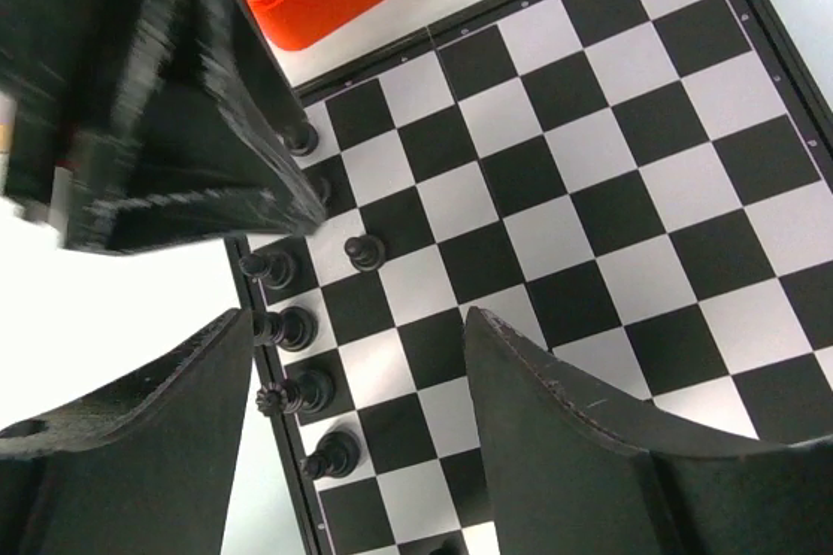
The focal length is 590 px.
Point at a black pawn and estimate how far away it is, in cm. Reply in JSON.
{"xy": [366, 251], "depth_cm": 31.6}
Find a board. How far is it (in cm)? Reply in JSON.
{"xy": [588, 160], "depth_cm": 29.7}
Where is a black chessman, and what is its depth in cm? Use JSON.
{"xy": [336, 452], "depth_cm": 30.2}
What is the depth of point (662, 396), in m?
0.272
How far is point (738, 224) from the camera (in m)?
0.273
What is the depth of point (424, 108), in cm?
32.8
